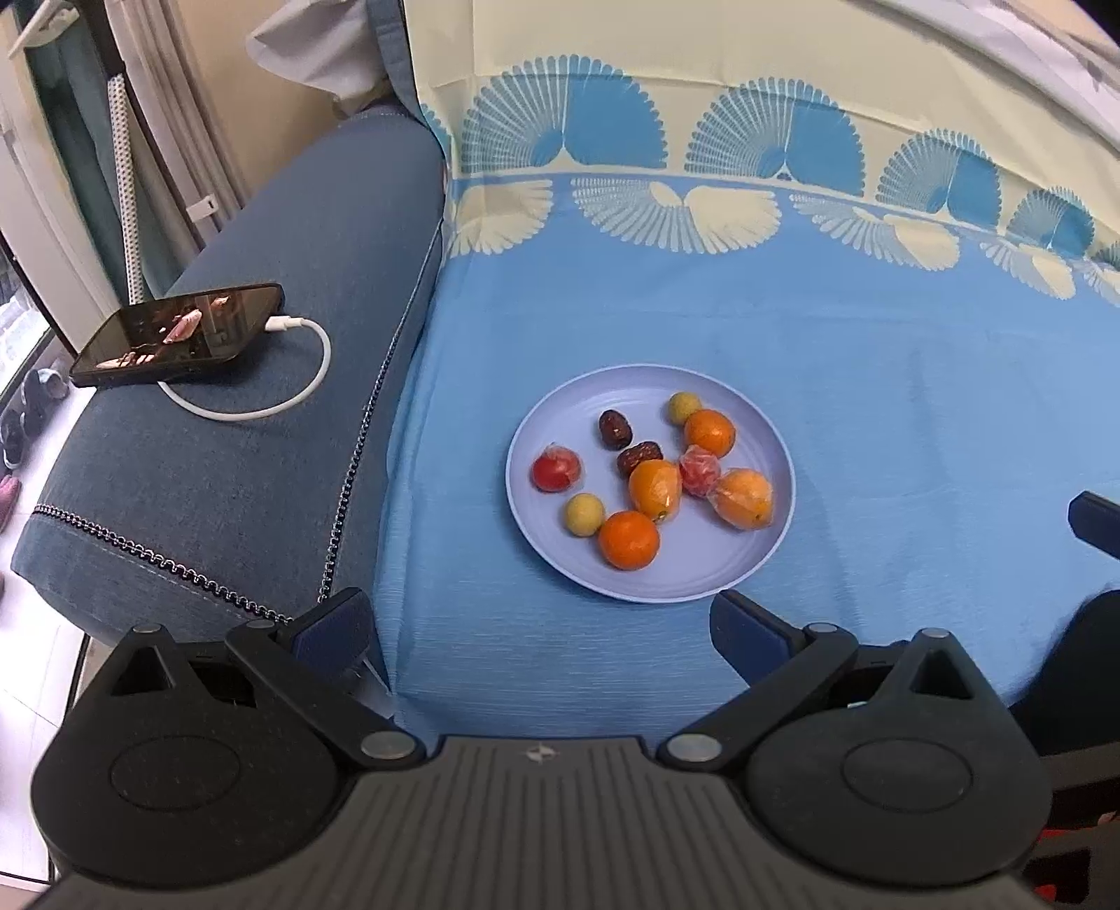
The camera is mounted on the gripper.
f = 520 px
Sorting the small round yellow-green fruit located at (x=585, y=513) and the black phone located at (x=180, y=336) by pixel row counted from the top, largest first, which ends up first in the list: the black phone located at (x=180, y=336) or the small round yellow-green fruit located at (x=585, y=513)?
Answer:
the small round yellow-green fruit
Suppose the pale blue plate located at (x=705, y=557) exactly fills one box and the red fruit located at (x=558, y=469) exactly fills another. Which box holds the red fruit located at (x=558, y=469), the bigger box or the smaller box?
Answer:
the smaller box
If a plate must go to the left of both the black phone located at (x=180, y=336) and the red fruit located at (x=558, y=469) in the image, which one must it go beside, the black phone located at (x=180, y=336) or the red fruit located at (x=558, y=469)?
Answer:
the black phone
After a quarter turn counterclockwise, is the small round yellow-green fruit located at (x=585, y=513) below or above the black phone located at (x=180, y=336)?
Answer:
above
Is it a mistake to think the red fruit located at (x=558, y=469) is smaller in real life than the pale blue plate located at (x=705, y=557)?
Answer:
no
